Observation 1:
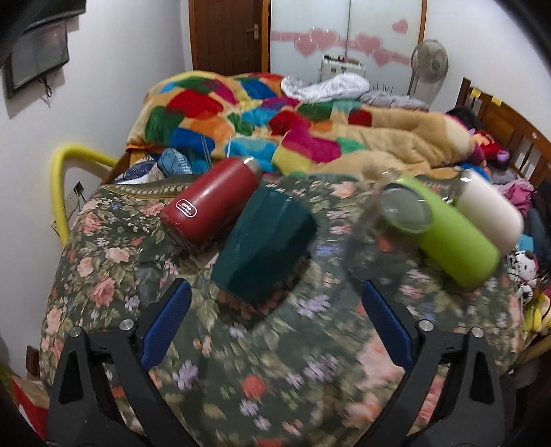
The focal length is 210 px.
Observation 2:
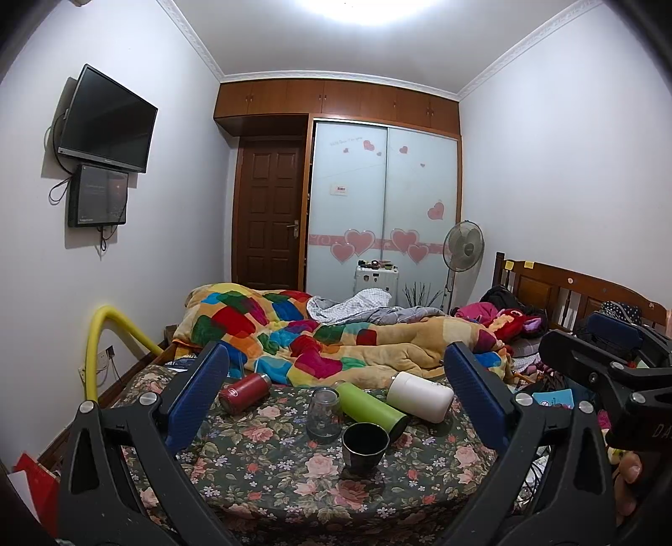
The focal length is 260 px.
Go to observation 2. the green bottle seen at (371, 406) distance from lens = 0.445m
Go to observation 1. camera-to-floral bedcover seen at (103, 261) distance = 0.236m
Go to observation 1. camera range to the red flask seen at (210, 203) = 0.196m
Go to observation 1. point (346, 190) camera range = 0.270m
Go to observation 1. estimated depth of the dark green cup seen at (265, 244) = 0.152m
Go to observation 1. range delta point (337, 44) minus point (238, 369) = 1.204m
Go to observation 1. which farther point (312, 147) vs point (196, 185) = Point (312, 147)
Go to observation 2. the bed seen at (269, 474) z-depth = 0.319m
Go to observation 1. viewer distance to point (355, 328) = 0.164m
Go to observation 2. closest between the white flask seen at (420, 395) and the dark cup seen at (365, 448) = The dark cup
